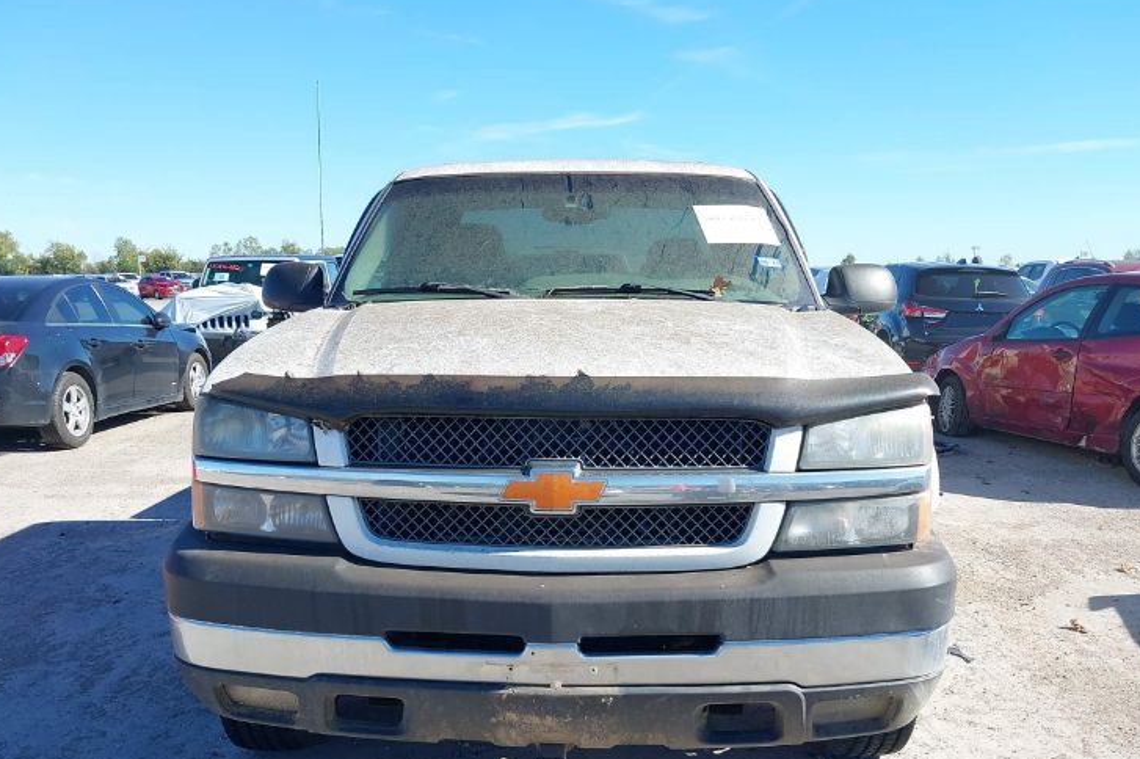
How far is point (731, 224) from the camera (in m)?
3.773
